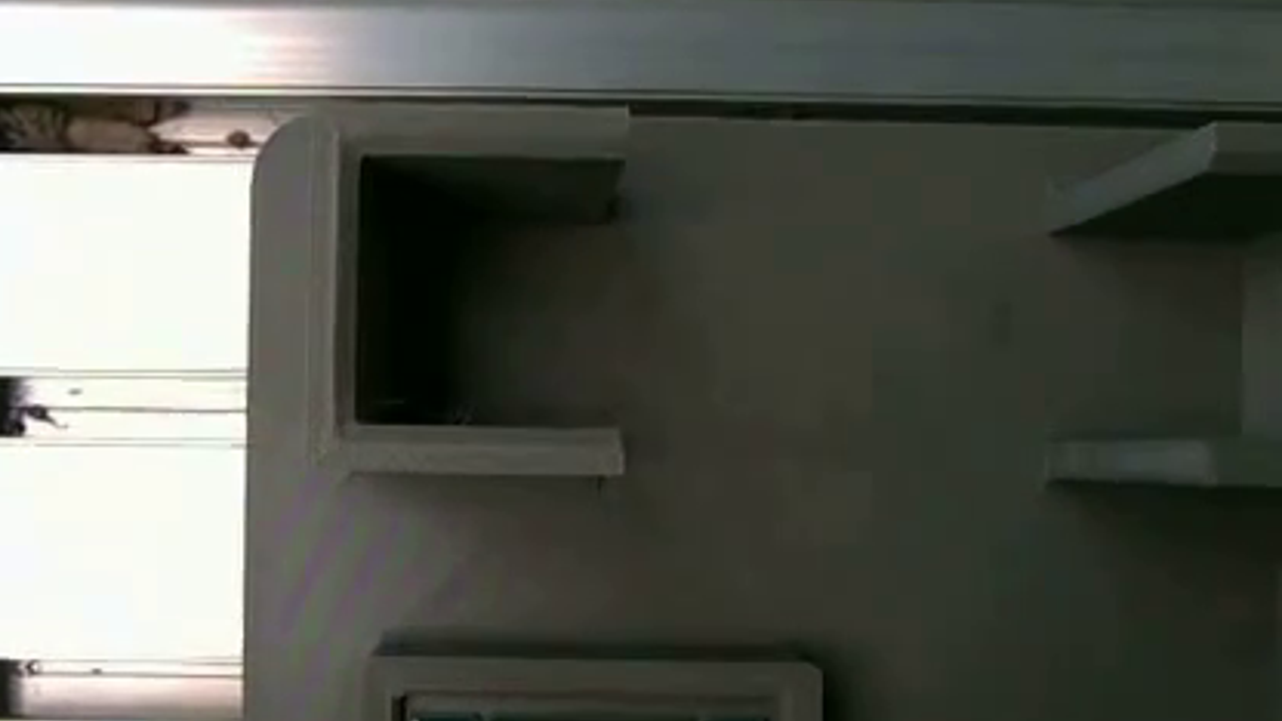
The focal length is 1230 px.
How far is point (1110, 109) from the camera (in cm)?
17.1
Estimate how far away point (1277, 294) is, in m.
0.158
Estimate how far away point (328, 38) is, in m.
0.171
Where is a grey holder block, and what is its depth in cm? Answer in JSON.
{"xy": [420, 192], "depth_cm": 14.6}
